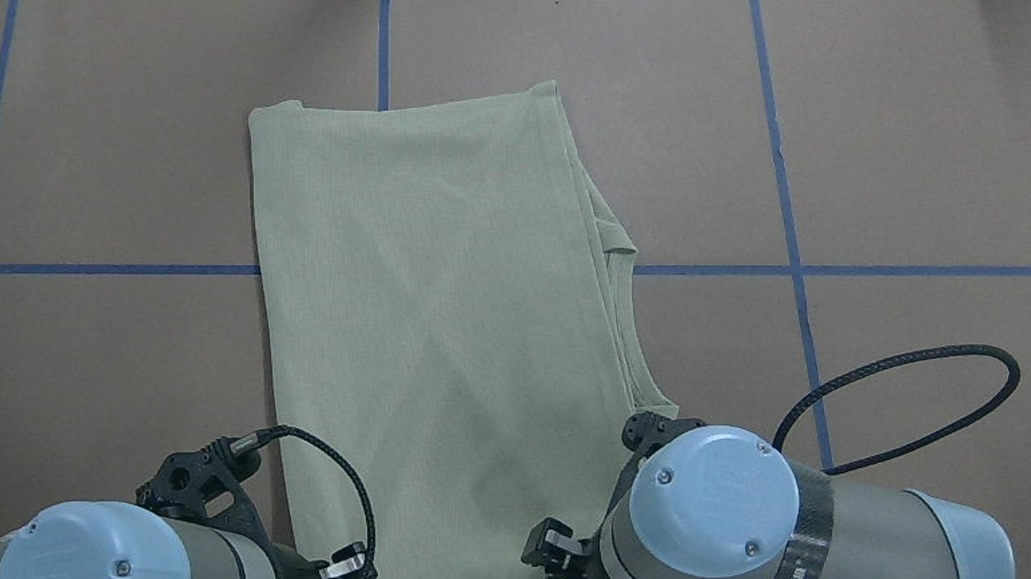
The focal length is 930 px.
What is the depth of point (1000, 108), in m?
0.977
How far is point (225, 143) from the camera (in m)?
0.945
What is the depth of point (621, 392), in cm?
83.5
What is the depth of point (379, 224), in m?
0.905
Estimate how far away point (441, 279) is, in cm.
89.1
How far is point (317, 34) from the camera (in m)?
0.994
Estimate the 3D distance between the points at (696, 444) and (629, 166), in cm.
51.5
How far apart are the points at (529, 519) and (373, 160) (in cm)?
39.0
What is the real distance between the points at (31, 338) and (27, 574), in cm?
49.1
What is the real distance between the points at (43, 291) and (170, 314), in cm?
12.4
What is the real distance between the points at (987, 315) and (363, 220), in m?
0.603
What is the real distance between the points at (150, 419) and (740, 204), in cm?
61.0
